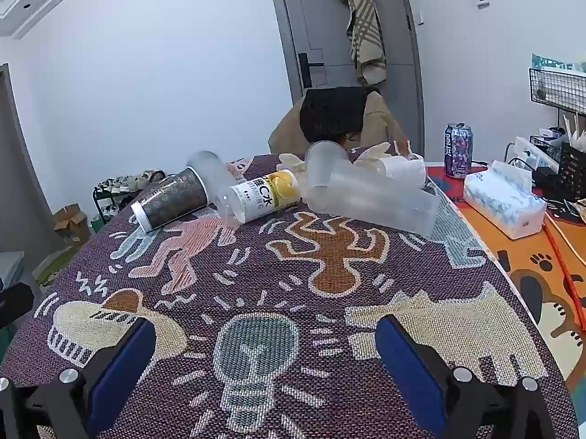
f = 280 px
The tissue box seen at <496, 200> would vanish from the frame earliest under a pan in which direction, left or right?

left

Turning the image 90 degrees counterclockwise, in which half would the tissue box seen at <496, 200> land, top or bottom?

top

